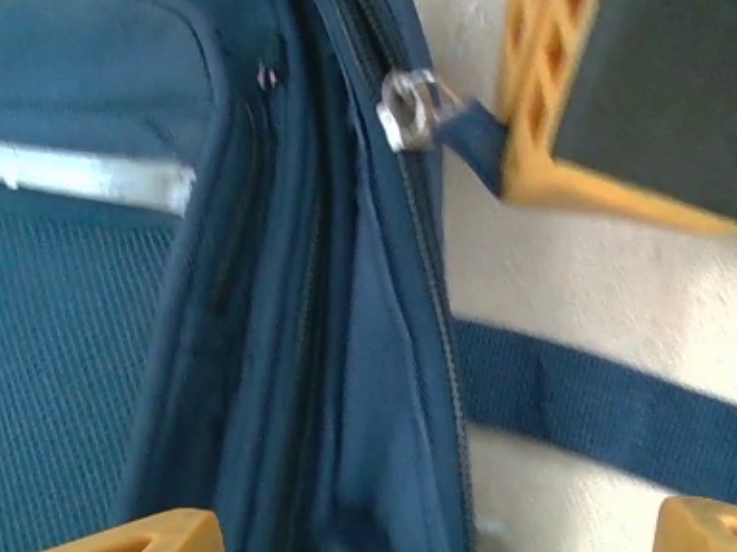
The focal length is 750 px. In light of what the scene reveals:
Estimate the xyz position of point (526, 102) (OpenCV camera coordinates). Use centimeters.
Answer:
(2.6, -2.8, 11.9)

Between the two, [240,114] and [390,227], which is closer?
[390,227]

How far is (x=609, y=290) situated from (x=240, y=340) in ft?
0.308

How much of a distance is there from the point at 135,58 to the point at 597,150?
11.4cm

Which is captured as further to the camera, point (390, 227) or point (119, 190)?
point (119, 190)

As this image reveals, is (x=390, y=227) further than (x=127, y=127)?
No

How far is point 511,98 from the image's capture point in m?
0.129

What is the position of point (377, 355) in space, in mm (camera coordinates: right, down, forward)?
(2, 15, 140)

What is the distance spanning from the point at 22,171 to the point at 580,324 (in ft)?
0.457

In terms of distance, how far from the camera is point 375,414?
0.140 metres

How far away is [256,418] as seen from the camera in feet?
0.482

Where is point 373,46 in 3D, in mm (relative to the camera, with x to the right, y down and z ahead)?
(1, -41, 135)

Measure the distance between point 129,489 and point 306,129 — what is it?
79 mm

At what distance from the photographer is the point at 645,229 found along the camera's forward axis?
0.186 metres

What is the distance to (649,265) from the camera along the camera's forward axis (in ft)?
0.603

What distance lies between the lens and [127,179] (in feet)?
0.535

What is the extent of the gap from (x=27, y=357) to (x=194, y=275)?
4.9 cm

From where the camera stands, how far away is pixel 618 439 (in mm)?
174

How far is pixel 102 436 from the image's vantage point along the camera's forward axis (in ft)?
0.508

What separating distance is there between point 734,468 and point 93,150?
6.24 inches

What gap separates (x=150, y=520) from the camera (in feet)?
0.289
